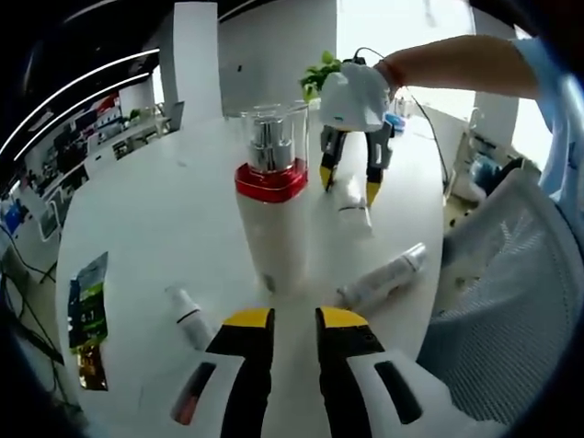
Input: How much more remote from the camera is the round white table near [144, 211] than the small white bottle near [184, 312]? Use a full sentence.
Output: Relative to the camera, the round white table near [144, 211] is deeper than the small white bottle near [184, 312] by 16 centimetres.
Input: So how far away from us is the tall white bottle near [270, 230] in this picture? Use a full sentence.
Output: From where the picture was taken, the tall white bottle near [270, 230] is about 12 centimetres away.
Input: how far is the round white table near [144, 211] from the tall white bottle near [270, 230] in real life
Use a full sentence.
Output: The vector from the tall white bottle near [270, 230] to the round white table near [144, 211] has a length of 32 centimetres.
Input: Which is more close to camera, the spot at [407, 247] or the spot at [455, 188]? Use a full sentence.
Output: In the comparison between the spot at [407, 247] and the spot at [455, 188], the closer to the camera is the spot at [407, 247].
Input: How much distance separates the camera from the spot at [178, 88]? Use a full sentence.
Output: The camera is separated from the spot at [178, 88] by 185 centimetres.
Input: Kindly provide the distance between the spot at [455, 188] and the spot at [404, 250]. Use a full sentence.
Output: The segment joining the spot at [455, 188] and the spot at [404, 250] has a length of 218 centimetres.
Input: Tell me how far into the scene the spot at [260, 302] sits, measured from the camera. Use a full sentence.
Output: The estimated depth of the spot at [260, 302] from the camera is 18 centimetres.
